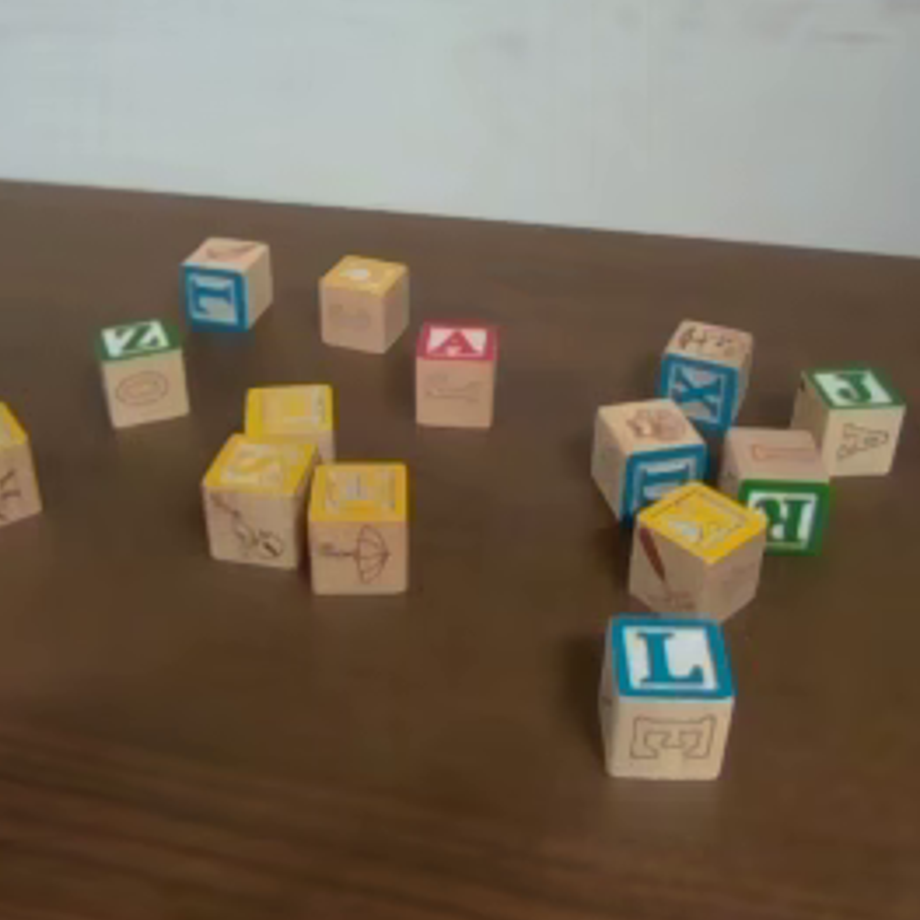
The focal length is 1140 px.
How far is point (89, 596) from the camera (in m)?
0.36
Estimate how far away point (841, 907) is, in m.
0.27
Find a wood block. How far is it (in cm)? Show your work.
Pixel: (358, 501)
Edges: (358, 466), (358, 592)
Apparent span = 592 - 466 = 126 px
Real span: about 4.0 cm
Distance = focal length * real span / apparent span = 1140 * 4.0 / 126 = 36.2 cm
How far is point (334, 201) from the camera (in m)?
0.65
